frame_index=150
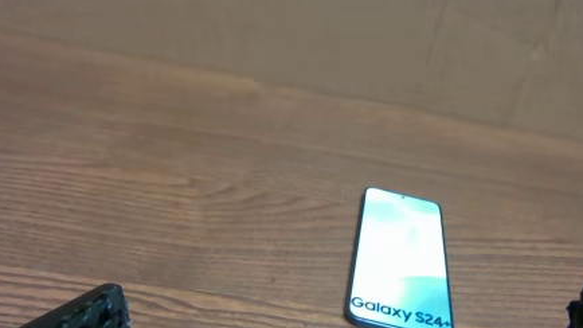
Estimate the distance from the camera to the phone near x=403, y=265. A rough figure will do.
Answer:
The depth is 0.33 meters.
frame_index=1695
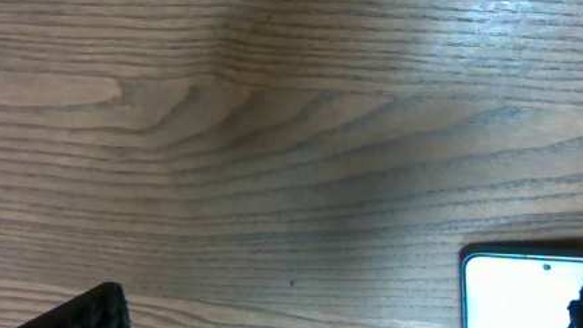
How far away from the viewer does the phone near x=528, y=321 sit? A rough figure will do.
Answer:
It's 0.20 meters away.
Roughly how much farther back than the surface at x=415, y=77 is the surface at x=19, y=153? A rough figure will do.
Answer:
0.06 meters.
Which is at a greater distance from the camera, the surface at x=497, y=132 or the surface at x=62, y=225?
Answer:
The surface at x=62, y=225, by depth.
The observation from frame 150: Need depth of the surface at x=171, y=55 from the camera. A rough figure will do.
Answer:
It's roughly 0.58 meters from the lens.
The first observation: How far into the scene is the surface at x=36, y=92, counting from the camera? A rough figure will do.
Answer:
I'd say 0.49 meters.
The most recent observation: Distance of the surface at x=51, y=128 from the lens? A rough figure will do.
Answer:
Somewhere near 0.24 meters.
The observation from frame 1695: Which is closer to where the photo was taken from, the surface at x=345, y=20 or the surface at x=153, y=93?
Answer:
The closer one is the surface at x=345, y=20.
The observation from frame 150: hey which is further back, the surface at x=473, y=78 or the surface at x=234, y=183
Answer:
Probably the surface at x=473, y=78.
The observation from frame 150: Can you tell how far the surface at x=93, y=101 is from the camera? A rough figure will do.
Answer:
I'd say 0.49 meters.
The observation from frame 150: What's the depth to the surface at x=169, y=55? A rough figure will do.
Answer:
I'd estimate 0.58 meters.
